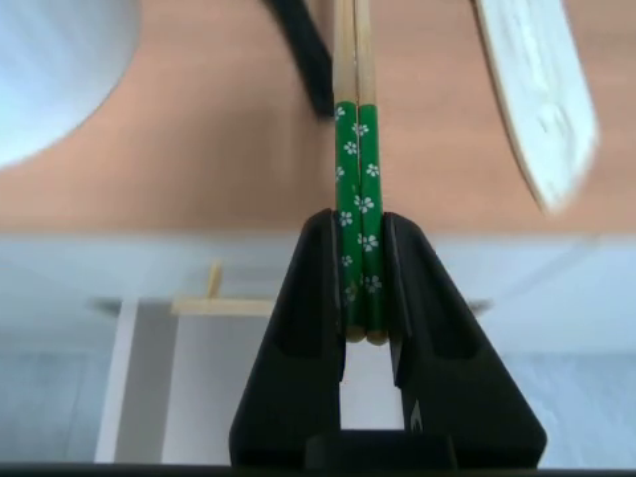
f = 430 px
Q: Depth check: which is nearer the camera, the green-ended chopsticks near (357, 146) or the spot at (225, 45)?
A: the spot at (225, 45)
B: the green-ended chopsticks near (357, 146)
A: B
Q: Can you tell how far the spot at (305, 188) is from the camera?
A: 421 millimeters
B: 227 millimeters
A: B
Q: I need to know: is the spot at (84, 117) over 100 millimeters from the camera?
A: No
B: Yes
A: B
Q: Please tell me the depth of the spot at (178, 149) as seen from the camera.
A: 155 millimeters
B: 346 millimeters
C: 104 millimeters
D: 232 millimeters
A: D
Q: Which one's further back, the spot at (392, 27) or the spot at (88, 451)?
A: the spot at (392, 27)
B: the spot at (88, 451)
A: B
